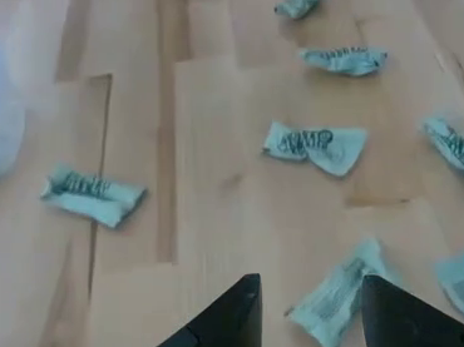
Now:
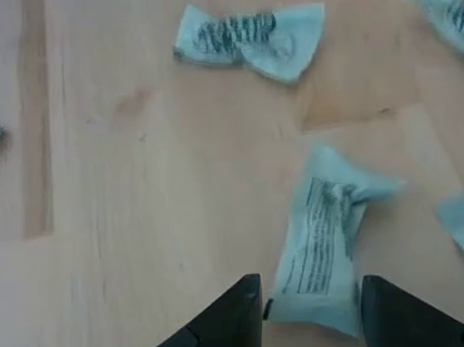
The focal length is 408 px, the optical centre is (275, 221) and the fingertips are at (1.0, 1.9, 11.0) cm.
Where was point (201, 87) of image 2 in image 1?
[280, 174]
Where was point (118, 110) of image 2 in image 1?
[223, 185]
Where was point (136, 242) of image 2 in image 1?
[231, 273]
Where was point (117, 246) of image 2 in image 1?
[218, 274]
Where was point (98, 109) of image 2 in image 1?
[209, 182]
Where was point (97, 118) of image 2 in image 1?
[208, 188]
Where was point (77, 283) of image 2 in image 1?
[191, 296]
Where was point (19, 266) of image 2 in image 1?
[153, 280]
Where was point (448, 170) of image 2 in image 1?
[441, 243]
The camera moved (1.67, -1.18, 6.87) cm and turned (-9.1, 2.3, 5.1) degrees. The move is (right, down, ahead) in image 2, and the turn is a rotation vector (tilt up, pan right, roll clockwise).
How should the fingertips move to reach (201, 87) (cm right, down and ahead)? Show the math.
In image 1: (280, 174)
Lens distortion: small
With the camera's turn undone = (280, 174) rotated by (9.1, -2.3, -5.1) degrees = (256, 107)
Shift in x = 256 - 201 = 55 px
Pixels from centre = 256 - 275 = -19 px
Depth = (focal length * move right - pixels from centre * move ahead) / shift = (408 * 1.67 - (-19) * 6.87) / 55 = (681.36 - (-130.53)) / 55 = 811.89 / 55 = 14.8 cm
Right of the camera = (x - centre x) * depth / focal length = (201 - 275) * 14.8 / 408 = -2.7 cm
Down from the camera = (y - centre y) * depth / focal length = (87 - 221) * 14.8 / 408 = -4.9 cm
Offset = (right, down, depth) - fingertips = (-2.7, -4.9, 14.8) - (1.0, 1.9, 11.0) = (-3.7, -6.8, 3.8) cm
Between the fingers? no
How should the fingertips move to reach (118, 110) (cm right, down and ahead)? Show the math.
In image 1: (223, 185)
Lens distortion: small
With the camera's turn undone = (223, 185) rotated by (9.1, -2.3, -5.1) degrees = (199, 124)
Shift in x = 199 - 118 = 81 px
Pixels from centre = 199 - 275 = -76 px
Depth = (focal length * move right - pixels from centre * move ahead) / shift = (408 * 1.67 - (-76) * 6.87) / 81 = (681.36 - (-522.12)) / 81 = 1203.48 / 81 = 14.9 cm
Right of the camera = (x - centre x) * depth / focal length = (118 - 275) * 14.9 / 408 = -5.7 cm
Down from the camera = (y - centre y) * depth / focal length = (110 - 221) * 14.9 / 408 = -4.1 cm
Offset = (right, down, depth) - fingertips = (-5.7, -4.1, 14.9) - (1.0, 1.9, 11.0) = (-6.7, -6.0, 3.9) cm
Between the fingers? no
